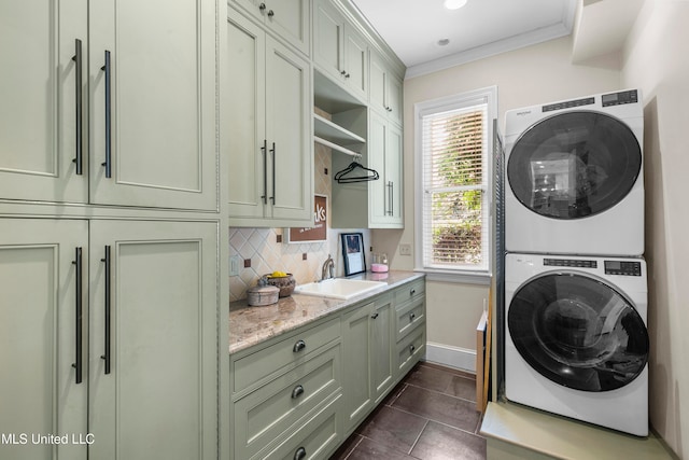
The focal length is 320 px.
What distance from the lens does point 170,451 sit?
0.98m

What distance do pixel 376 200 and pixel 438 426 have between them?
1729 millimetres

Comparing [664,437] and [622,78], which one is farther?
[622,78]

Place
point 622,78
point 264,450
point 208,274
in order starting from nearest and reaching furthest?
point 208,274 → point 264,450 → point 622,78

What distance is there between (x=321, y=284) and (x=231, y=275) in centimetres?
81

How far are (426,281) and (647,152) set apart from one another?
6.18 ft

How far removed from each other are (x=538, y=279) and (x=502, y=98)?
1.79 m

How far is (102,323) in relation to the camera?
834mm

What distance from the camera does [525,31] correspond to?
262 centimetres

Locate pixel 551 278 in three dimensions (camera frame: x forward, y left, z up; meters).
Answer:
(1.71, -1.12, -0.26)

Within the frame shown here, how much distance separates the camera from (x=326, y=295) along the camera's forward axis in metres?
2.02

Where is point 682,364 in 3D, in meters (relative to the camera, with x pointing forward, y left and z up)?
(1.34, -1.44, -0.57)

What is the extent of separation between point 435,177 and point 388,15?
1435mm

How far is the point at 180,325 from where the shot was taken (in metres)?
1.01

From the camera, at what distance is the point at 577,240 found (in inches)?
67.3

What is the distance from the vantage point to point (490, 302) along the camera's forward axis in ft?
6.32

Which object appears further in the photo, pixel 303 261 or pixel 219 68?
pixel 303 261

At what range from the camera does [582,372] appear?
1.62 m

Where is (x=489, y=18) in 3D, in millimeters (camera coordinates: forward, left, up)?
(2426, -1112, 1621)

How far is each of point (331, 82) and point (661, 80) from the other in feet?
5.82

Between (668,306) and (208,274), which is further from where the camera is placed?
(668,306)

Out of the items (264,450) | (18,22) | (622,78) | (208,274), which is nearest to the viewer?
(18,22)

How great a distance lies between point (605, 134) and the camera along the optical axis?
1.65 metres
